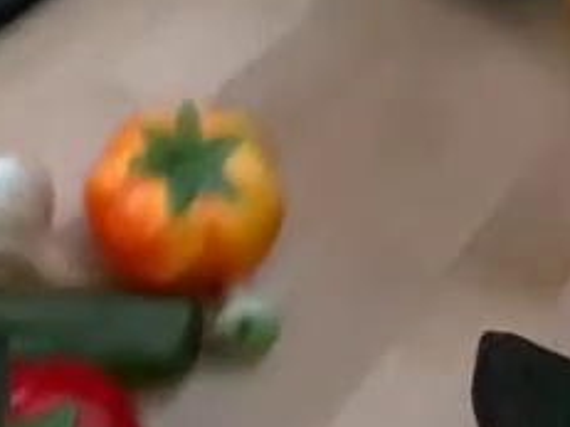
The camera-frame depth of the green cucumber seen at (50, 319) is 288 millimetres.
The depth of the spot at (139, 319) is 297 millimetres.
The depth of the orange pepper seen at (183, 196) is 297 millimetres.
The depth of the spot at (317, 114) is 413 millimetres.
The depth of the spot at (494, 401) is 103 millimetres.
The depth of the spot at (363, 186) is 399 millimetres.
